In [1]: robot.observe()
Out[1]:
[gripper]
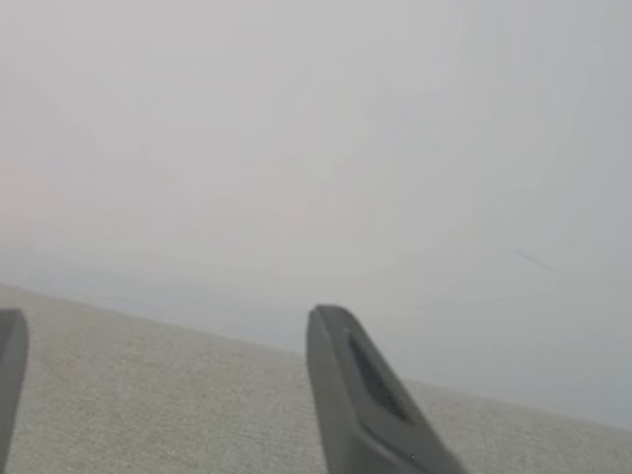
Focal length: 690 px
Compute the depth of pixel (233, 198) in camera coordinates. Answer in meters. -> 0.554
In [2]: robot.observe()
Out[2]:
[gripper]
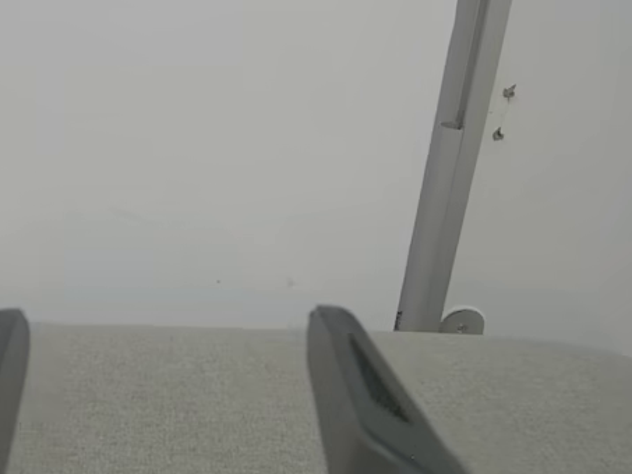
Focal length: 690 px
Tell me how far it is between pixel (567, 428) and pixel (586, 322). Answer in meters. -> 0.409
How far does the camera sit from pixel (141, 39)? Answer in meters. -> 0.520
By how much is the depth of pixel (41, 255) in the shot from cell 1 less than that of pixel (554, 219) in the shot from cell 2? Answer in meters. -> 0.129
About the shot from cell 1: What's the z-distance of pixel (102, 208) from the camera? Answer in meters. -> 0.581
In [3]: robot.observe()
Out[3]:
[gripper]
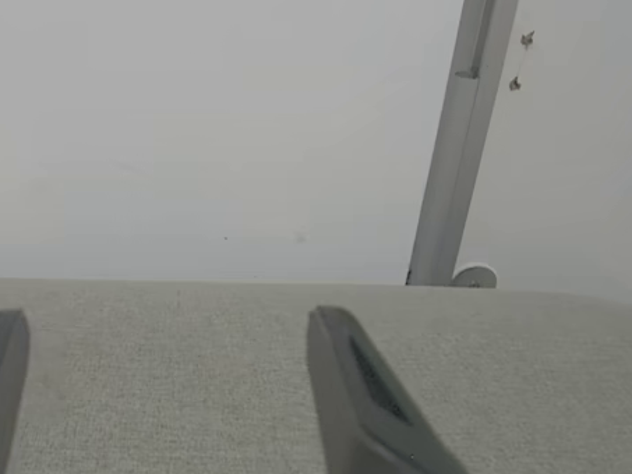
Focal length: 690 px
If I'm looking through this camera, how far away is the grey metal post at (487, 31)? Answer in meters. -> 0.634
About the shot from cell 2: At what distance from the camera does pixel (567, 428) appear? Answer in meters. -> 0.430
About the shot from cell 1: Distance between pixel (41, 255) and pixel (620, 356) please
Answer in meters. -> 0.476
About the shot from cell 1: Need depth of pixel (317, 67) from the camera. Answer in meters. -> 0.492
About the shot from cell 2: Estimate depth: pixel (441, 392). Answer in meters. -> 0.438
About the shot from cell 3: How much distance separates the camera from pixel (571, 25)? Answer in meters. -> 0.653
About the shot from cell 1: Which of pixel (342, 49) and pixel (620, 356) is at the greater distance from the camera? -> pixel (620, 356)
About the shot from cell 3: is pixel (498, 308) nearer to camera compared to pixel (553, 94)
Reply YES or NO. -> YES
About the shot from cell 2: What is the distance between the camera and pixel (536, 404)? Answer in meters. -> 0.449
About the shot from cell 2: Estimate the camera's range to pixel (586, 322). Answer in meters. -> 0.814
